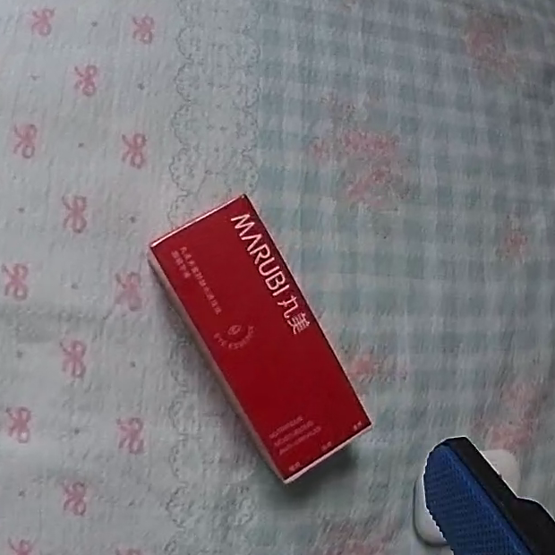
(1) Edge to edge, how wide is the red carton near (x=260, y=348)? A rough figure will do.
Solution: Roughly 42 millimeters.
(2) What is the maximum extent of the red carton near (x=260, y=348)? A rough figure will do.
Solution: 103 millimeters, roughly.
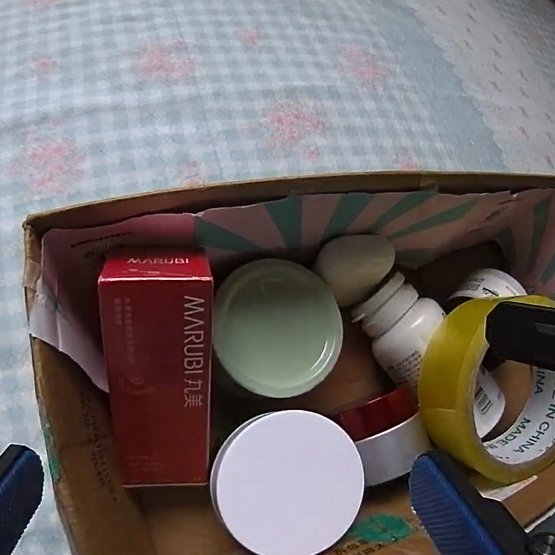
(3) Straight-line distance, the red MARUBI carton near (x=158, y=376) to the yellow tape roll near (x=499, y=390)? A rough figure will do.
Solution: About 198 millimeters, straight-line.
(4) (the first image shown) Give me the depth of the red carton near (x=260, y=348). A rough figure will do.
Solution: That's 199 millimeters.
